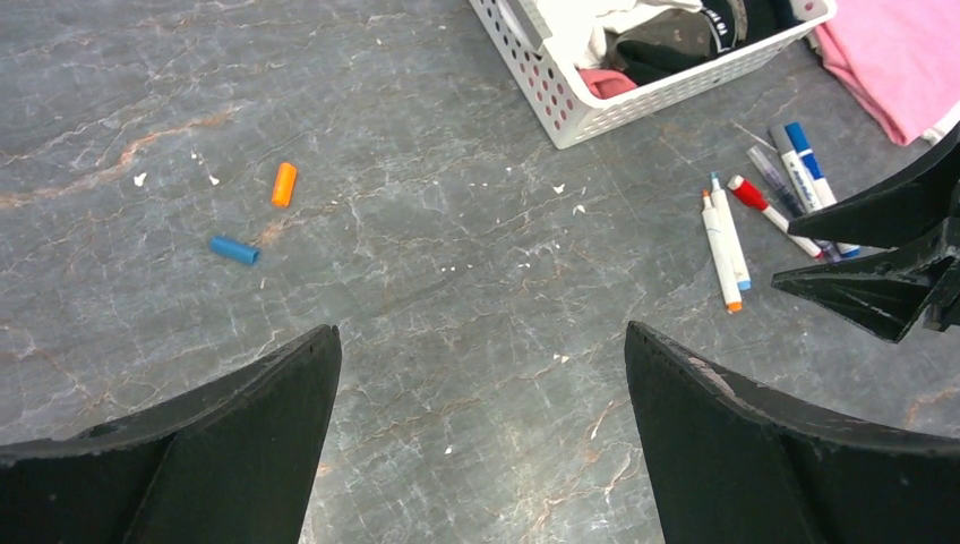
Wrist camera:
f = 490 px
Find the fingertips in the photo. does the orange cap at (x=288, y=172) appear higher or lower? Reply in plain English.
The orange cap at (x=288, y=172) is higher in the photo.

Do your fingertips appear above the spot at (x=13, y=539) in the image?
Yes.

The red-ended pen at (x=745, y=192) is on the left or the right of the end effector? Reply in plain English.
The lateral correction needed for the red-ended pen at (x=745, y=192) is to the right.

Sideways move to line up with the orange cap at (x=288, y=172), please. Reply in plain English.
In the left-right direction, the orange cap at (x=288, y=172) is displaced from the claw by 14.3 centimeters to the left.

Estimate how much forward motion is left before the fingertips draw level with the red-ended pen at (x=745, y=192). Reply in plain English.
Counting only the direction the gripper points, the red-ended pen at (x=745, y=192) is ahead of the jaw tips by 26.1 centimeters.

